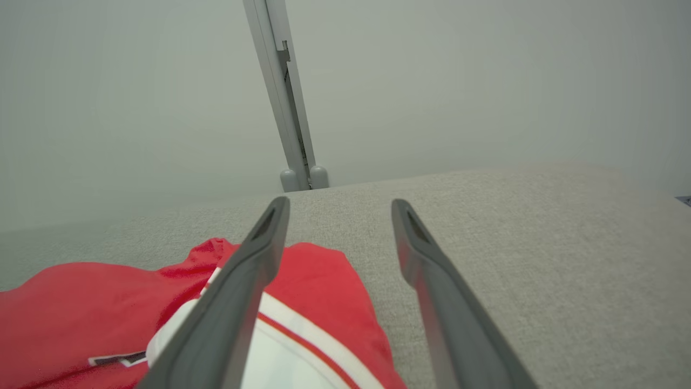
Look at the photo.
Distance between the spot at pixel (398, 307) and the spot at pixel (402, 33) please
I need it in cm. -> About 46.1 cm.
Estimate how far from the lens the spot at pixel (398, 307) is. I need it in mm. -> About 182 mm.
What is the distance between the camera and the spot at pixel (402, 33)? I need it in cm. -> About 46.2 cm.
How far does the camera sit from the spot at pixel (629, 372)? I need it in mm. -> About 134 mm.
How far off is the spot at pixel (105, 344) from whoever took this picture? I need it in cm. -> About 15.6 cm.
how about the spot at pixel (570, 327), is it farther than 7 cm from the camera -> Yes.
